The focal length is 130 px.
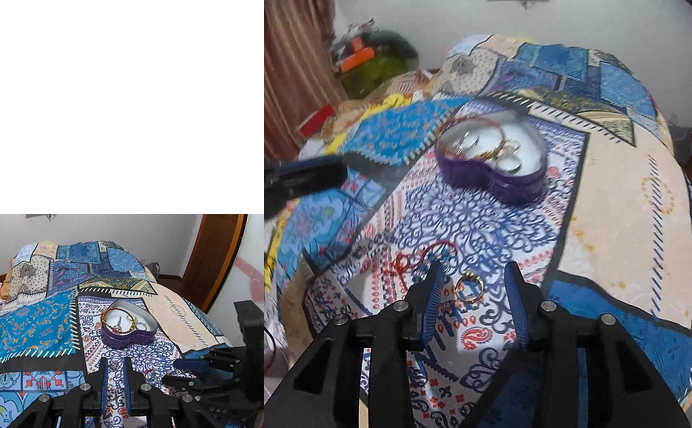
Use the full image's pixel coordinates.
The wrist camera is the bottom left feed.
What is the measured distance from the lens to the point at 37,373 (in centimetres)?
14.1

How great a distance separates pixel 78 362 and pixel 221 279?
127.2cm

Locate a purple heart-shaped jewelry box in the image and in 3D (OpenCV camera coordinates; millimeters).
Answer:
[127,335], at (-7, 23, 208)

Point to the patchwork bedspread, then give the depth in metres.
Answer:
(33, 326), 0.209 metres

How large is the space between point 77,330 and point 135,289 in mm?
214

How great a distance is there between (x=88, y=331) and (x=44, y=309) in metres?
0.122

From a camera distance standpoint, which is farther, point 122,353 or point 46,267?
point 46,267

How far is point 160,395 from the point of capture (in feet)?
0.232

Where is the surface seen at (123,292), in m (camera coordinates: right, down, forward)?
(-0.022, -0.076, 0.353)

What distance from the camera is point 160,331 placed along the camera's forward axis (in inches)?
11.23

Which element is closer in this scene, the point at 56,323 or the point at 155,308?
the point at 56,323

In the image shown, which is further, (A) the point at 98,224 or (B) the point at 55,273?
(A) the point at 98,224

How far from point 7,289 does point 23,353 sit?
0.514 meters

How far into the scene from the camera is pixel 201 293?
1752mm

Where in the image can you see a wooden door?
(219, 242)

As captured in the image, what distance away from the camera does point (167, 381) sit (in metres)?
0.172

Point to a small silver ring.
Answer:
(114, 365)

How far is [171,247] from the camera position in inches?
68.50

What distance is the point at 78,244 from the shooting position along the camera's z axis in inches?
26.92

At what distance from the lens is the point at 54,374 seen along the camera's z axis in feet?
0.497

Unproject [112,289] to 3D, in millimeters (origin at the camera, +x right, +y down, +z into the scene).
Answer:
(-50, -81, 340)
